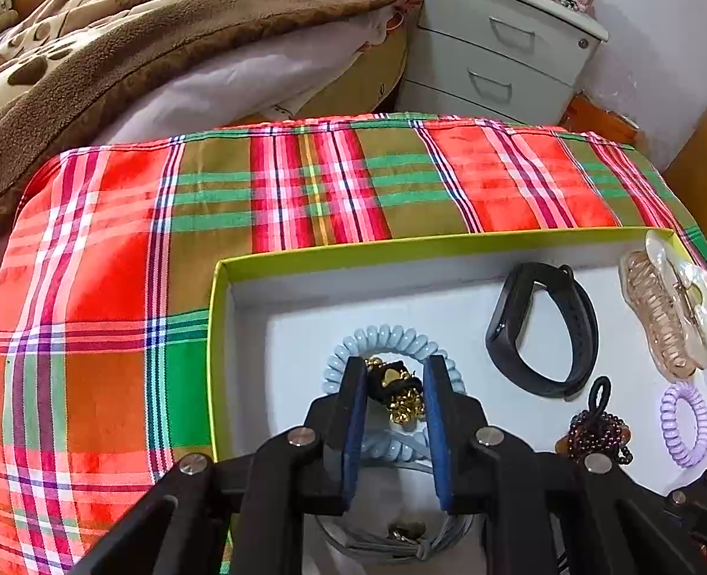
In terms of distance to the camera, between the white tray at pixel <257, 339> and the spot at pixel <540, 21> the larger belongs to the spot at pixel <540, 21>.
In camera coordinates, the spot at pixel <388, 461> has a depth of 4.6 in.
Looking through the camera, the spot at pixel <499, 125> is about 9.8 in away.
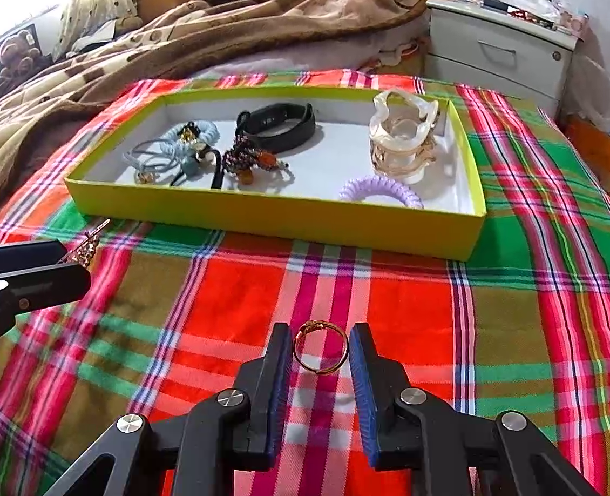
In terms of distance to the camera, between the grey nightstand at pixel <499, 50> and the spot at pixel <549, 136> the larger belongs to the grey nightstand at pixel <499, 50>.
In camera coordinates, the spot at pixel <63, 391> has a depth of 4.9 in.
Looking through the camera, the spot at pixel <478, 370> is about 4.9 in away.
